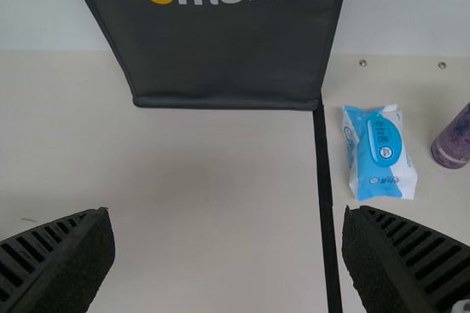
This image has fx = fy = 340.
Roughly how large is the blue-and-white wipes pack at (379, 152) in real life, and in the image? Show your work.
Real size ≈ 12.5 cm
Opposite edges: (373, 109), (385, 195)
Size in the image = √((385 - 373)² + (195 - 109)²) = 87 px
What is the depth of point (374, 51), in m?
0.59
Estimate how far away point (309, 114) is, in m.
0.53
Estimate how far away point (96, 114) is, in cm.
52.8
